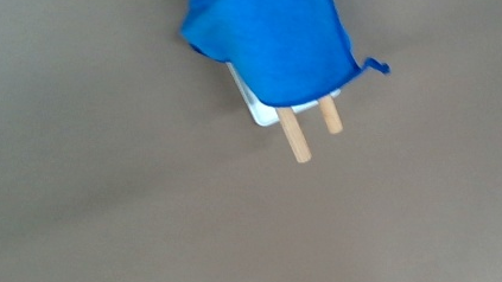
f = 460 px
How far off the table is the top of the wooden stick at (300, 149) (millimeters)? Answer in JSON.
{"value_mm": 128}

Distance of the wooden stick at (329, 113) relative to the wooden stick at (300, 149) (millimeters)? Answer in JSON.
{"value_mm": 49}

